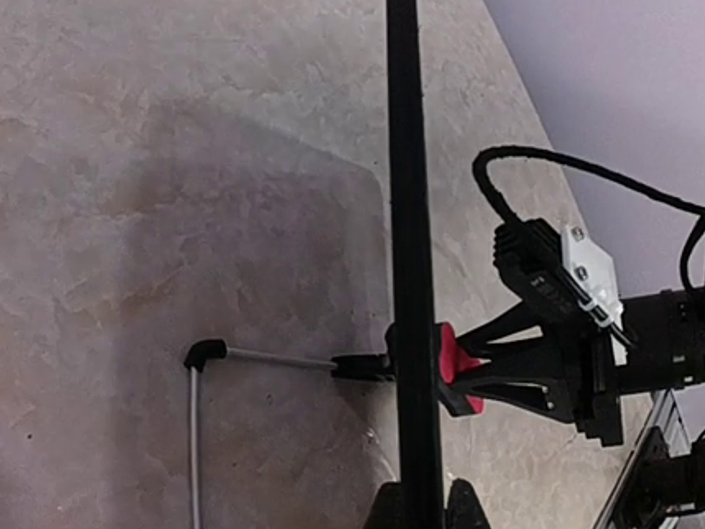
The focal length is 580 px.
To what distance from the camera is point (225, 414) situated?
1.006ft

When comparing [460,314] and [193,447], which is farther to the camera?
[460,314]

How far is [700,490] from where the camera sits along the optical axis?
21.47 inches

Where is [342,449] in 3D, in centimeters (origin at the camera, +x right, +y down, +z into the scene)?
(-0.8, 11.5, 35.1)

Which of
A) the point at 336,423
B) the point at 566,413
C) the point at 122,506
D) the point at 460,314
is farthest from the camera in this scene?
the point at 460,314

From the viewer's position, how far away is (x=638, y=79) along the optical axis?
0.69 m

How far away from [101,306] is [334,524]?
184mm

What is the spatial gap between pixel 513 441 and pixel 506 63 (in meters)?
0.48

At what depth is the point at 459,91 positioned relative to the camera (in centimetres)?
59.3

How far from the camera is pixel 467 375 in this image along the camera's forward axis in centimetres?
33.5

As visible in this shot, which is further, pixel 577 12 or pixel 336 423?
pixel 577 12

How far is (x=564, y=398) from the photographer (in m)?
0.31

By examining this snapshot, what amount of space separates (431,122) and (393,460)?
313 mm

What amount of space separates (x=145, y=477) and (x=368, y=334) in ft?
0.61

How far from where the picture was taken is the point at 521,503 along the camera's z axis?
0.46m

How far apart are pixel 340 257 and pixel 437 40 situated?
1.062ft

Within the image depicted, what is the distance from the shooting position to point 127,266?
0.29 m

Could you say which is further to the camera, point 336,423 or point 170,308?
point 336,423

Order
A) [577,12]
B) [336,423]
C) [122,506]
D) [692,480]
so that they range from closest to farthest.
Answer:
[122,506] < [336,423] < [692,480] < [577,12]

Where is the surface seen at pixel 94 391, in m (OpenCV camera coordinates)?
(-0.126, 0.063, 0.260)

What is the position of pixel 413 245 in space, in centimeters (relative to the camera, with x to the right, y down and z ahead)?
(0.9, -0.3, 8.6)

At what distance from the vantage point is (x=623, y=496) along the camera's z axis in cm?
58.4

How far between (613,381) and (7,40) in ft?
1.25
